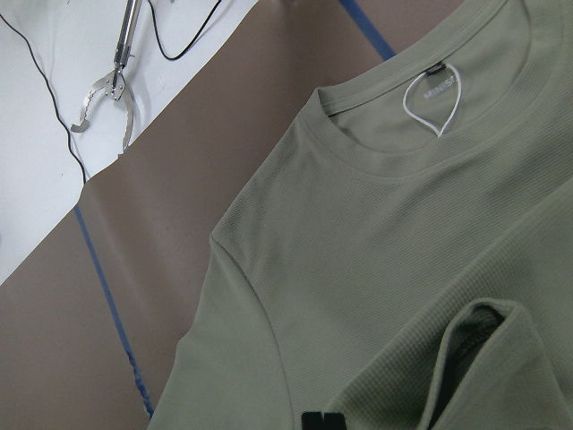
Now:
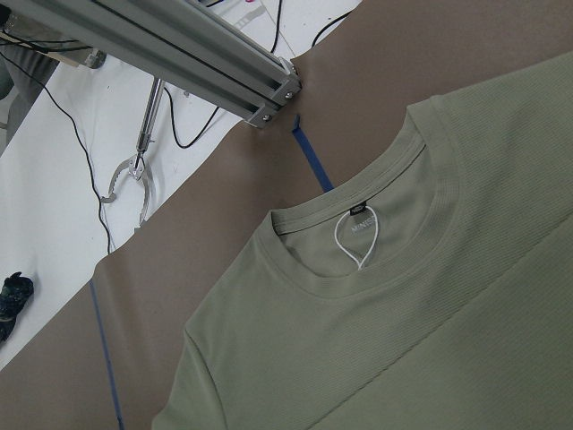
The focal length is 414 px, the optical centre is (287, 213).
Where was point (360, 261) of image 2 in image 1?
[439, 127]
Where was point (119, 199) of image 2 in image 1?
[93, 127]
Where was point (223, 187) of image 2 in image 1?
[249, 74]
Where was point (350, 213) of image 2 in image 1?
[424, 75]
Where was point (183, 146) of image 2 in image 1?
[172, 58]
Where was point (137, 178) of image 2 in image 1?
[116, 98]
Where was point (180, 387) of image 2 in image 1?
[207, 305]
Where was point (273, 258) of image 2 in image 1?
[323, 143]
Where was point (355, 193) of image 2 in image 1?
[428, 53]
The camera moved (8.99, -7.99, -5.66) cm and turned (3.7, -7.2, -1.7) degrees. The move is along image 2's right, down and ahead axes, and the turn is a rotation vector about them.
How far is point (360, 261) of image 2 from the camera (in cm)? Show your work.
In image 1: (439, 127)
Lens distortion: small
With the camera's turn undone = (439, 127) rotated by (-3.7, 7.2, 1.7) degrees = (501, 156)
Disparity in x = 501 - 360 = 141 px
Pixels from centre = 501 - 287 = 214 px
Depth = (focal length * move right - pixels from centre * move ahead) / disparity = (414 * 8.99 - 214 * (-5.66)) / 141 = (3721.86 - (-1211.24)) / 141 = 4933.1 / 141 = 35.0 cm
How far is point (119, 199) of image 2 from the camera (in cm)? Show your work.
In image 1: (93, 127)
Lens distortion: small
With the camera's turn undone = (93, 127) rotated by (-3.7, 7.2, 1.7) degrees = (157, 153)
Disparity in y = 153 - 199 = -46 px
Pixels from centre = 153 - 213 = -60 px
Depth = (focal length * move down - pixels from centre * move ahead) / disparity = (414 * (-7.99) - (-60) * (-5.66)) / (-46) = (-3307.86 - 339.6) / (-46) = -3647.46 / (-46) = 79.3 cm
